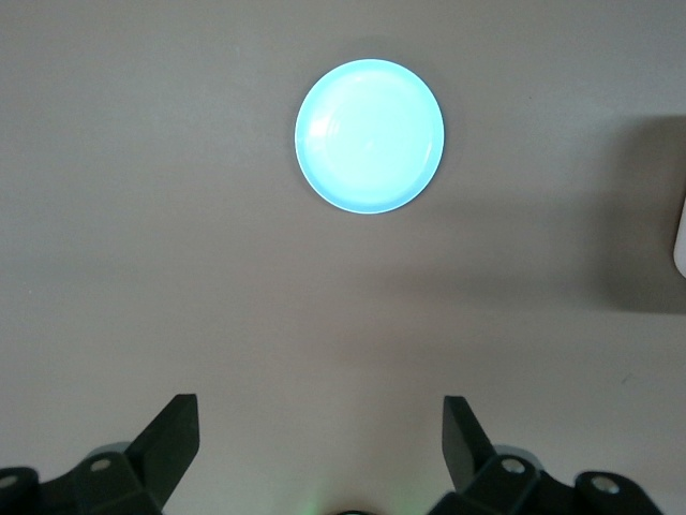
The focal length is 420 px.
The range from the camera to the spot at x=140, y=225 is 58.0cm.
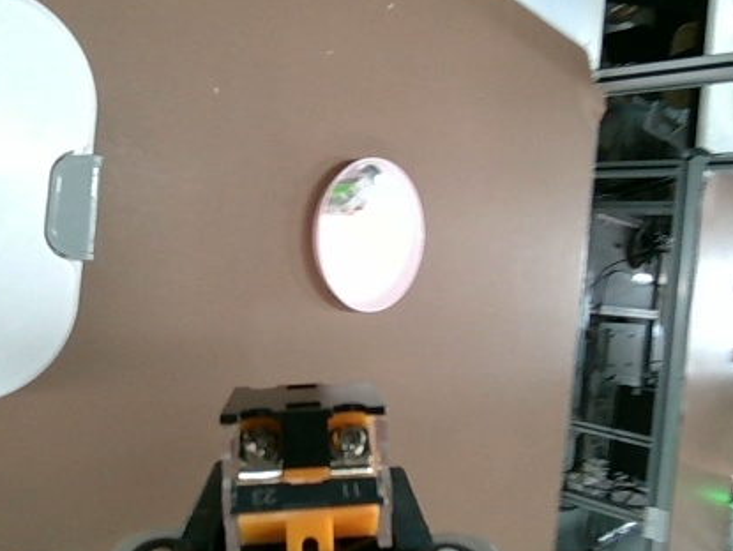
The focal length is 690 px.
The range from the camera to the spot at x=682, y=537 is 181.1cm.
